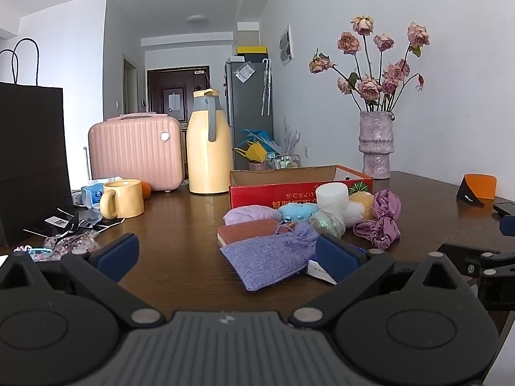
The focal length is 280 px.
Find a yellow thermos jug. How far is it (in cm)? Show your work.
Location: (208, 131)
Opposite edges: (186, 142), (231, 140)
Apparent size = sqrt((231 - 186)^2 + (142 - 140)^2) = 45 px
Real size: about 13.4 cm
Depth = focal length * real size / apparent size = 280 * 13.4 / 45 = 83.4 cm
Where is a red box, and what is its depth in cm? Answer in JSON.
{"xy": [274, 188], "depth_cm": 57.3}
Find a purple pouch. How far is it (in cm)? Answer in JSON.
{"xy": [262, 261], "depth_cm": 32.5}
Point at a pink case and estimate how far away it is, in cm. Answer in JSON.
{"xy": [129, 147], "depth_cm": 82.3}
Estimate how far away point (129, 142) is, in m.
0.821
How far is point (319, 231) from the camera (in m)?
0.407
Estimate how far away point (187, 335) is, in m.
0.050
